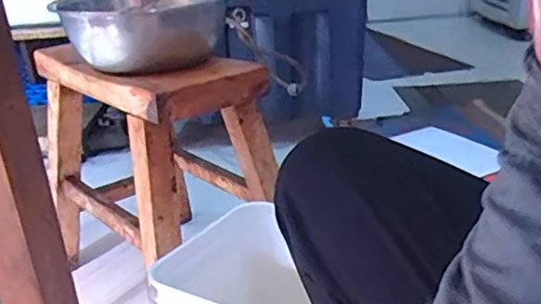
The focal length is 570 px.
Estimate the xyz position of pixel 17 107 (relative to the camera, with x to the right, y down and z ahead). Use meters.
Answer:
(-0.231, -0.038, 0.535)

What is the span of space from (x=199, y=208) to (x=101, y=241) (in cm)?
23.5

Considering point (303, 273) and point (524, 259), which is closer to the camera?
point (524, 259)

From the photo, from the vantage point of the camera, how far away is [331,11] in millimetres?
1532

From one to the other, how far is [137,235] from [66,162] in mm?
282

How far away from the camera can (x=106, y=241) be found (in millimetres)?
1299

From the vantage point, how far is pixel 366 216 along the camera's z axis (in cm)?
50.9

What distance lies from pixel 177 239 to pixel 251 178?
0.583 ft

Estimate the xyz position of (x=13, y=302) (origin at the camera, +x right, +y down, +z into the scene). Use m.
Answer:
(-0.256, 0.151, 0.559)

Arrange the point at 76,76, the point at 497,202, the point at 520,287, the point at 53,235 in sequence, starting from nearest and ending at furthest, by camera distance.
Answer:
the point at 520,287 → the point at 497,202 → the point at 53,235 → the point at 76,76

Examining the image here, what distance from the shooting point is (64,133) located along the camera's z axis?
107.1 cm

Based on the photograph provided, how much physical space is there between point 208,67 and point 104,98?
0.171m

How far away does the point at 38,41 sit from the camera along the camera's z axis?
7.068ft

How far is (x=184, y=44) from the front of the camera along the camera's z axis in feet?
3.007

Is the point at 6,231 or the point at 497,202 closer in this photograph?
the point at 497,202

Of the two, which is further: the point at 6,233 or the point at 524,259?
the point at 6,233

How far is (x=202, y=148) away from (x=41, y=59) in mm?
716

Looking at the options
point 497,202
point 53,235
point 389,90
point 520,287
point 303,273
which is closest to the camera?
point 520,287

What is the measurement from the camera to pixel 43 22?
2187mm

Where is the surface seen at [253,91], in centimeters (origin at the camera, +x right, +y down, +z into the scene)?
(-2.5, -8.9, 88.3)

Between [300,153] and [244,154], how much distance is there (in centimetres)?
42.1

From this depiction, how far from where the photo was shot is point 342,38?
5.220ft

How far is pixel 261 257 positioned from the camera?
2.782ft
